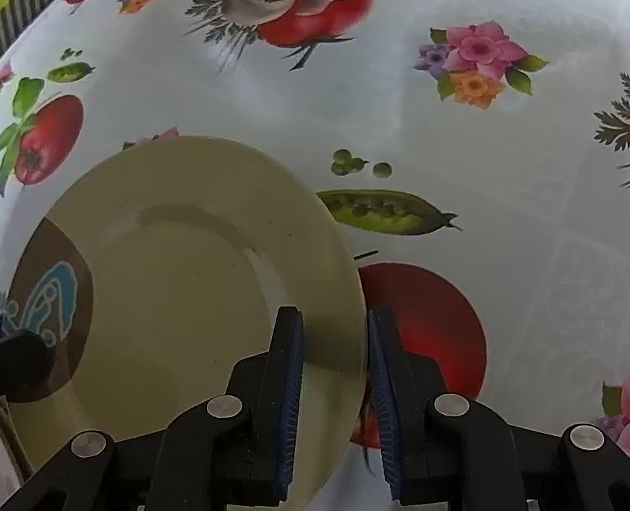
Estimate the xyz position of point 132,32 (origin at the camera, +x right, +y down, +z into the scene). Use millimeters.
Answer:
(-126, -147, 255)

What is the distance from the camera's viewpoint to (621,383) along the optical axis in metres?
0.126

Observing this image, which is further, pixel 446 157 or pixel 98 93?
pixel 98 93

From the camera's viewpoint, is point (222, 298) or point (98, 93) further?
point (98, 93)

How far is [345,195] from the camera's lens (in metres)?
0.176

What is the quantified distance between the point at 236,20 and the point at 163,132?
0.266 feet

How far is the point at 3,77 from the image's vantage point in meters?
0.290

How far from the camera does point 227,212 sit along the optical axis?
14.7 centimetres

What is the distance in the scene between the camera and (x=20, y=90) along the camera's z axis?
0.277m

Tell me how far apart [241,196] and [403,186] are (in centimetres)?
6.5

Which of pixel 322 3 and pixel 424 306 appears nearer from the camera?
pixel 424 306

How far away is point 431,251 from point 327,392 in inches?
2.65

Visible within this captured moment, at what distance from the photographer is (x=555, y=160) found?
0.514 feet

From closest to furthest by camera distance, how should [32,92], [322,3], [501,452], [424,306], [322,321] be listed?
1. [501,452]
2. [322,321]
3. [424,306]
4. [322,3]
5. [32,92]

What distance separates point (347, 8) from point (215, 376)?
192 mm

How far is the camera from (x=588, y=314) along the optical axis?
137 mm

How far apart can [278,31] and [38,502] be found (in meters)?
0.231

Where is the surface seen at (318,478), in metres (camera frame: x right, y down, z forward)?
(0.001, 0.064, 0.115)

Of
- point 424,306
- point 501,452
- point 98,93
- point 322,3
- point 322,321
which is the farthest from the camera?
point 98,93

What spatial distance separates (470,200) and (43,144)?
25.4cm

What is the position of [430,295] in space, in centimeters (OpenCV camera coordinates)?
(4.1, 1.5, 15.5)

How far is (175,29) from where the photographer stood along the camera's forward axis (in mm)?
242

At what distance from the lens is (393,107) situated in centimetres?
18.3
